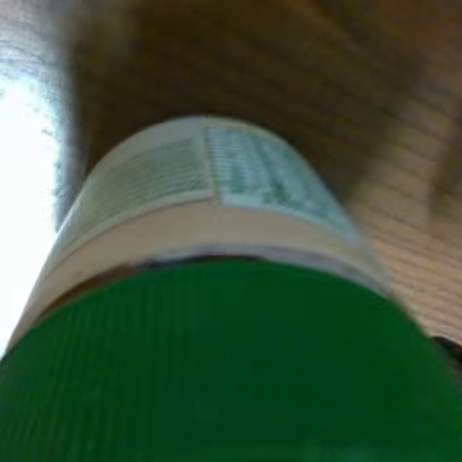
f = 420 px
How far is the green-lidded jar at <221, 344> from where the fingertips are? 53 mm
